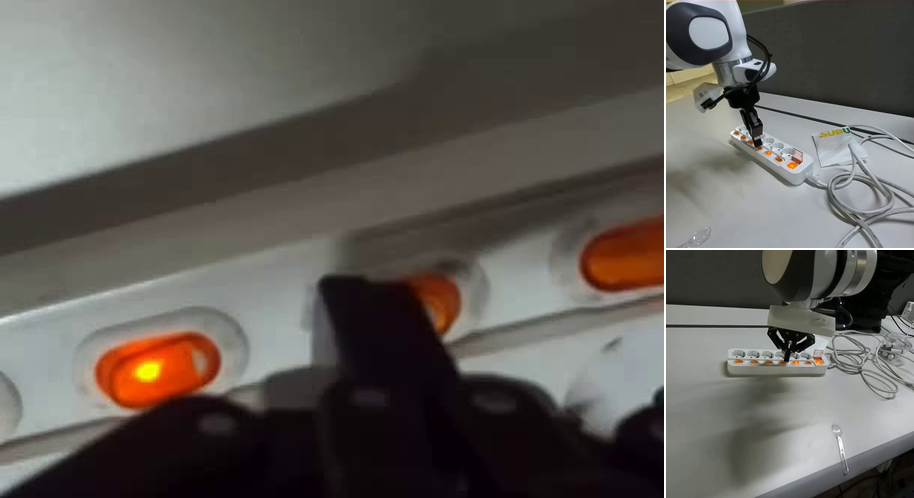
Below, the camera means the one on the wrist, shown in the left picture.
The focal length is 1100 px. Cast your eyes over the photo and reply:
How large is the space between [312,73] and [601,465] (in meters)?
0.111

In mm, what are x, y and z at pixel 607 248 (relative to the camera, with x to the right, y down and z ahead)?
(44, 0, 187)

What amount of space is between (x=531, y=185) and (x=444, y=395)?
0.197ft

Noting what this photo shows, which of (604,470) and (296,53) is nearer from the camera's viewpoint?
(604,470)

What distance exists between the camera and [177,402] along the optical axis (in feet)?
0.398

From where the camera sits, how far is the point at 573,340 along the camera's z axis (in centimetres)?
19.1

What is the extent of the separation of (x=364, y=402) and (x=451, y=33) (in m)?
0.098

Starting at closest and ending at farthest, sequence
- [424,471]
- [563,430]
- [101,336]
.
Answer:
[424,471], [563,430], [101,336]

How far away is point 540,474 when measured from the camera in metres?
0.112

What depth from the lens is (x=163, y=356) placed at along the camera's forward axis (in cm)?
18.7

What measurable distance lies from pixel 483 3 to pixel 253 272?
66 millimetres

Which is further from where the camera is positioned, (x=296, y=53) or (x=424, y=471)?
(x=296, y=53)

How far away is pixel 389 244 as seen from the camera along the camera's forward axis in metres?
0.185

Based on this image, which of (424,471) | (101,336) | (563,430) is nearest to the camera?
(424,471)

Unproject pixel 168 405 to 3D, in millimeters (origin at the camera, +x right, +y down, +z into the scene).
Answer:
(-18, 18, 122)

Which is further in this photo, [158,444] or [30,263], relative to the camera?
[30,263]

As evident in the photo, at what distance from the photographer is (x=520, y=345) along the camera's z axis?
7.53 inches

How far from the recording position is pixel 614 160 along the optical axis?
0.186 m

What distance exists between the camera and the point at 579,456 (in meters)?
0.118

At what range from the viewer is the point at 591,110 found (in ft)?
0.676

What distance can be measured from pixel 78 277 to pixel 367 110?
0.207 ft

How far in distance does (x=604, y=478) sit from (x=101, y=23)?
0.420 ft

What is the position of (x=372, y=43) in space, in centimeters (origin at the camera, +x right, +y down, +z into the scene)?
(0.7, -3.8, 20.5)
